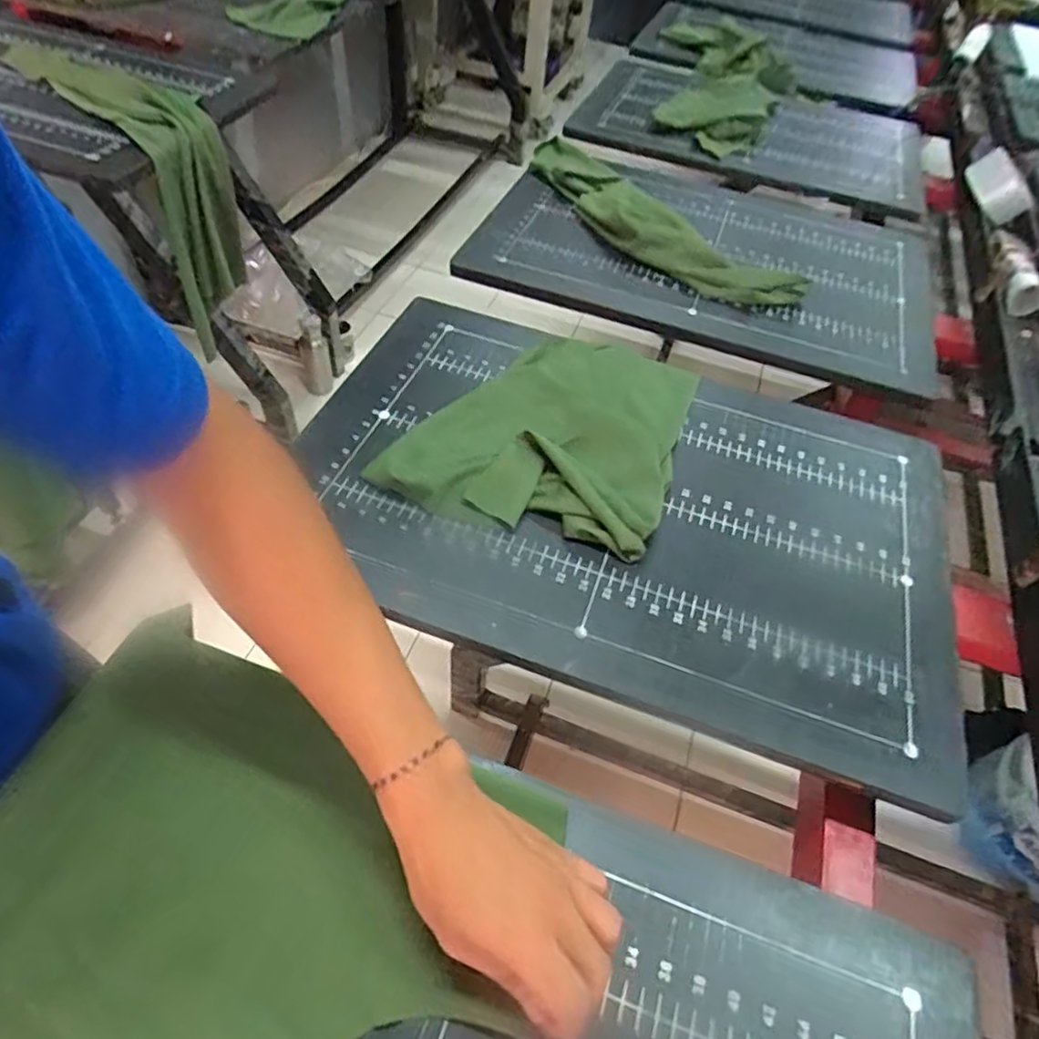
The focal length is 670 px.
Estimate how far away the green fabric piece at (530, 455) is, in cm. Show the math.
Edge pixels: (373, 459), (657, 528)
True span ≈ 29.0 cm
Span in the image = sqrt((657 - 373)^2 + (528 - 459)^2) = 292 px
Distance from the camera = focal length * true span / span in the image = 670 * 29.0 / 292 = 66.5 cm
